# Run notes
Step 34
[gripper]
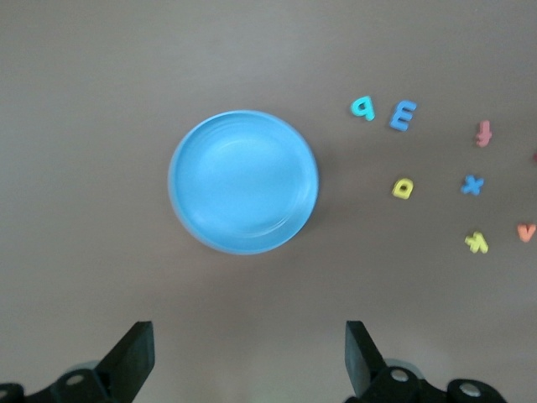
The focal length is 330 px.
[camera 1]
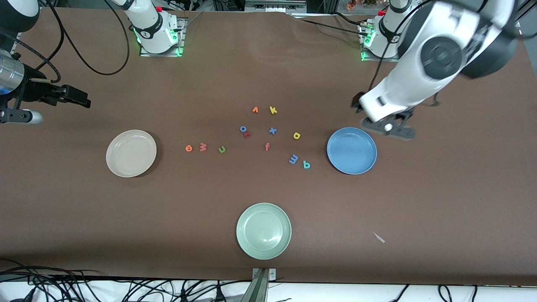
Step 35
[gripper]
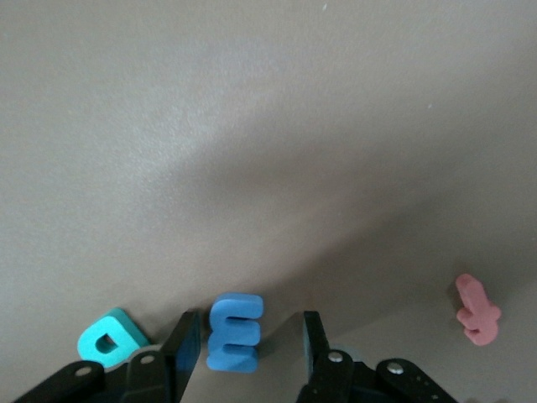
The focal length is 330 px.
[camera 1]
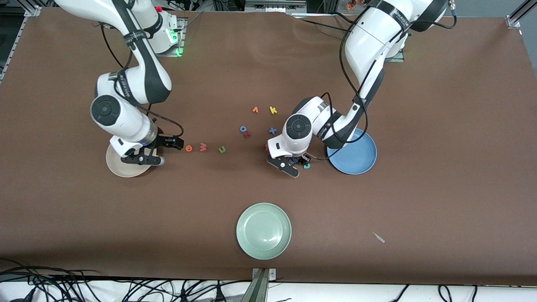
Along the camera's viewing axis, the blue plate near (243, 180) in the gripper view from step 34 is 45 cm out.
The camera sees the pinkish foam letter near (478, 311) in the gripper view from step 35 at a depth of 15 cm.
